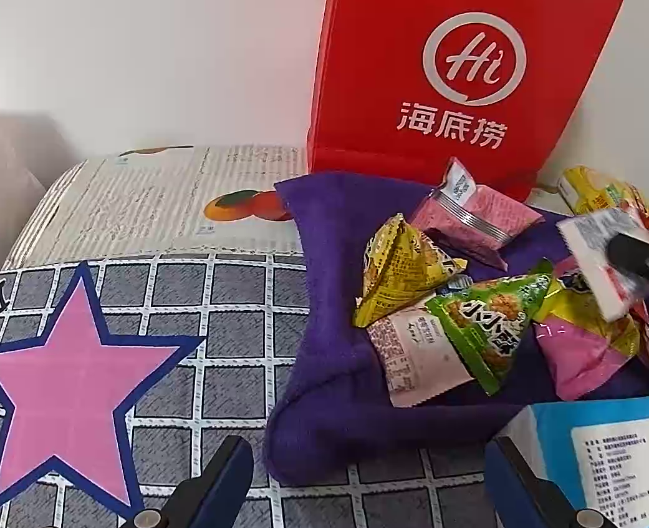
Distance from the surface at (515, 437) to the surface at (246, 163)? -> 34.6 centimeters
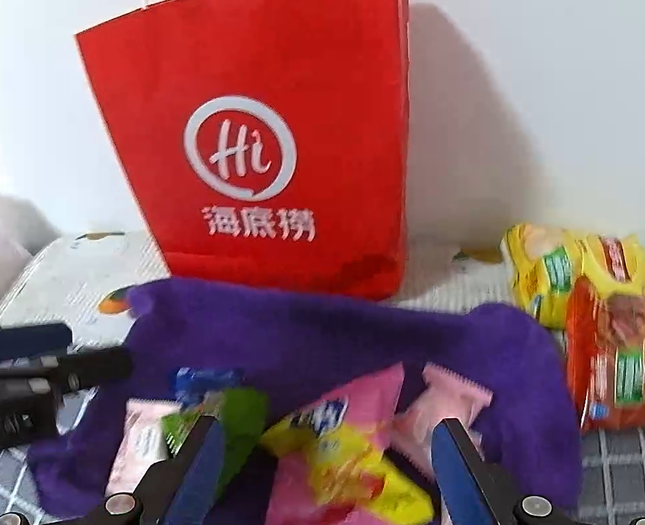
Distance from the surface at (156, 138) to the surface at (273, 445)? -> 23.3 centimeters
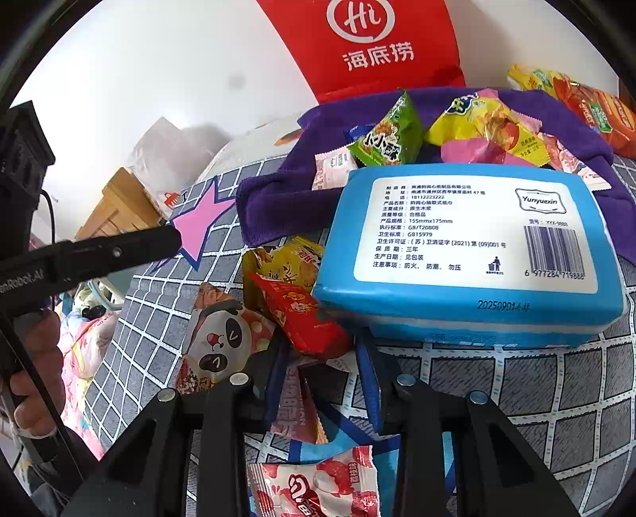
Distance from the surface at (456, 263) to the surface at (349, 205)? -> 6.3 centimeters
